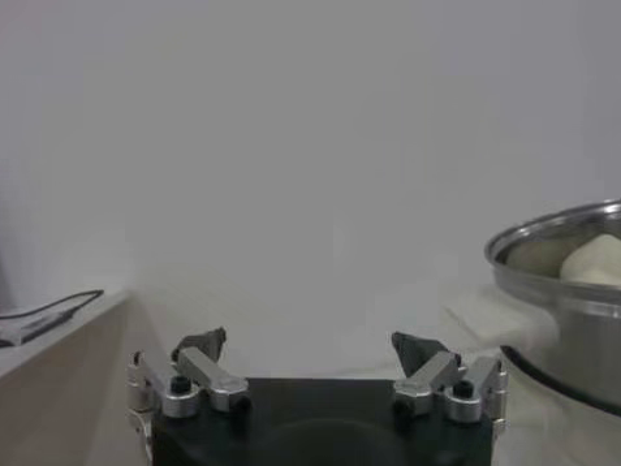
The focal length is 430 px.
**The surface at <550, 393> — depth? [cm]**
I'd say 27 centimeters.

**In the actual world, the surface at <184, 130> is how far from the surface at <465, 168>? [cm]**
I get 42 centimeters.

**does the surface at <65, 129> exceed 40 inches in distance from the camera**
No

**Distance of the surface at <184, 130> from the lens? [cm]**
That's 65 centimeters.

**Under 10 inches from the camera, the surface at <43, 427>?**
No

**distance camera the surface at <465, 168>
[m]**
0.63 meters, roughly.

